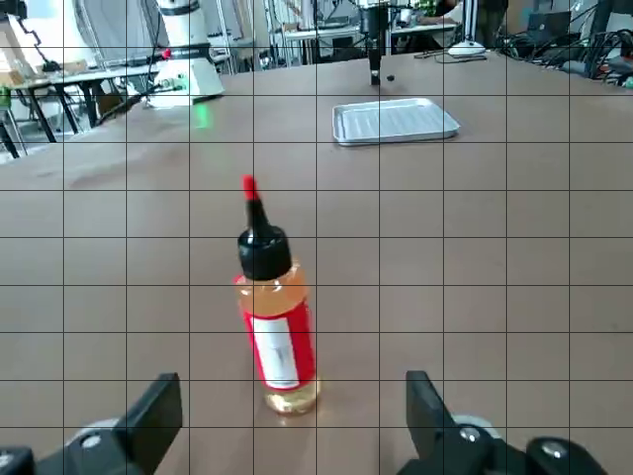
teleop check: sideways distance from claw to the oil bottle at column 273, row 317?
Left: 11 millimeters

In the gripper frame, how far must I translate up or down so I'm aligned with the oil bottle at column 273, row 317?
Up: 18 millimeters

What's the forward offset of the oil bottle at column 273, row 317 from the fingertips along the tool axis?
17 millimeters

